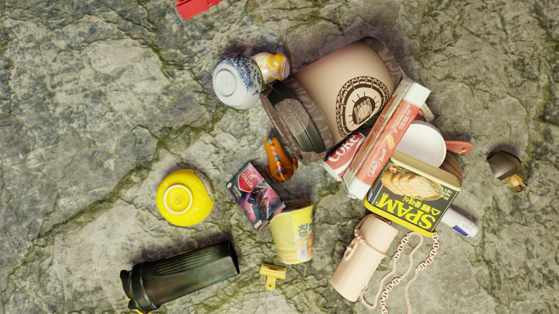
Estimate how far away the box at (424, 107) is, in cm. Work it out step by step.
Endpoints: (388, 58), (431, 120)
Actual span ≈ 14.9 cm
Span in pixels = √((431 - 388)² + (120 - 58)²) = 75 px
Focal length ≈ 400 px
Distance from the camera = focal length × actual span / span in pixels = 400 × 14.9 / 75 = 79.5 cm
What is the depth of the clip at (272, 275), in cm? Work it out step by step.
Endpoints: (271, 264), (271, 290)
Actual span ≈ 5.3 cm
Span in pixels = 290 - 264 = 26 px
Distance from the camera = focal length × actual span / span in pixels = 400 × 5.3 / 26 = 81.5 cm
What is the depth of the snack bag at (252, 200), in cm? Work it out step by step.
Endpoints: (235, 175), (272, 219)
Actual span ≈ 11.1 cm
Span in pixels = √((272 - 235)² + (219 - 175)²) = 57 px
Distance from the camera = focal length × actual span / span in pixels = 400 × 11.1 / 57 = 77.9 cm
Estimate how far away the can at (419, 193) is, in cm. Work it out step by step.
Endpoints: (448, 152), (403, 226)
Actual span ≈ 15.5 cm
Span in pixels = √((448 - 403)² + (226 - 152)²) = 87 px
Distance from the camera = focal length × actual span / span in pixels = 400 × 15.5 / 87 = 71.3 cm
